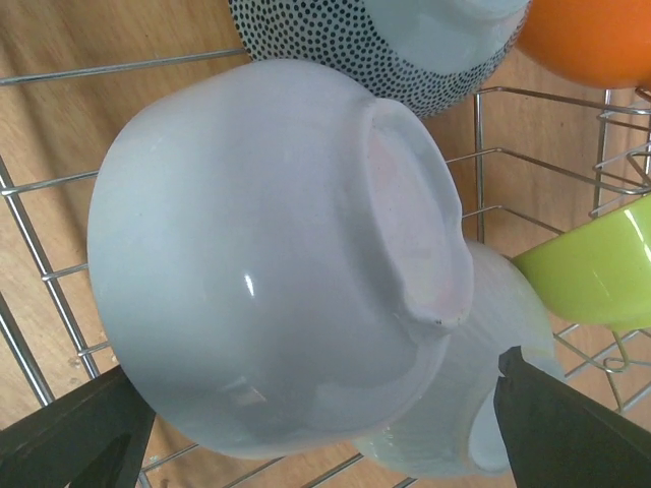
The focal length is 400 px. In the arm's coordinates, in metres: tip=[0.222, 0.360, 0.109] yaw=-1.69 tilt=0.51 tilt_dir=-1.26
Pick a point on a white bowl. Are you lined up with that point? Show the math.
White bowl: at (279, 256)
Going straight down, the gripper lands at: (325, 382)
Error right in the image ≈ -0.014 m
Error up in the image ≈ 0.037 m
Image right, in the arm's axes = (cos(yaw), sin(yaw)) = (cos(-1.69), sin(-1.69)) = (-0.119, -0.993)
Image up, in the arm's axes = (-sin(yaw), cos(yaw)) = (0.993, -0.119)
Move = error right × image right + error up × image up = -0.014 × (-0.119, -0.993) + 0.037 × (0.993, -0.119) = (0.038, 0.009) m
New position = tip + move = (0.222, 0.360) + (0.038, 0.009) = (0.260, 0.369) m
Length of the move = √(0.038² + 0.009²) = 0.039 m
Lined up (within 0.02 m)? 0.039 ≥ 0.02, so no
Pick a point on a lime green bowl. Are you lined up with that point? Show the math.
Lime green bowl: at (588, 273)
Going straight down, the gripper lands at: (325, 382)
Error right in the image ≈ 0.151 m
Error up in the image ≈ -0.004 m
Image right, in the arm's axes = (cos(yaw), sin(yaw)) = (cos(-1.69), sin(-1.69)) = (-0.119, -0.993)
Image up, in the arm's axes = (-sin(yaw), cos(yaw)) = (0.993, -0.119)
Move = error right × image right + error up × image up = 0.151 × (-0.119, -0.993) + (-0.004) × (0.993, -0.119) = (-0.022, -0.149) m
New position = tip + move = (0.222, 0.360) + (-0.022, -0.149) = (0.200, 0.211) m
Length of the move = √((-0.022)² + (-0.149)²) = 0.151 m
Lined up (within 0.02 m)? 0.151 ≥ 0.02, so no
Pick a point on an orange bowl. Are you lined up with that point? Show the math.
Orange bowl: at (593, 43)
Going straight down, the gripper lands at: (325, 382)
Error right in the image ≈ 0.125 m
Error up in the image ≈ 0.092 m
Image right, in the arm's axes = (cos(yaw), sin(yaw)) = (cos(-1.69), sin(-1.69)) = (-0.119, -0.993)
Image up, in the arm's axes = (-sin(yaw), cos(yaw)) = (0.993, -0.119)
Move = error right × image right + error up × image up = 0.125 × (-0.119, -0.993) + 0.092 × (0.993, -0.119) = (0.076, -0.135) m
New position = tip + move = (0.222, 0.360) + (0.076, -0.135) = (0.298, 0.225) m
Length of the move = √(0.076² + (-0.135)²) = 0.155 m
Lined up (within 0.02 m)? 0.155 ≥ 0.02, so no
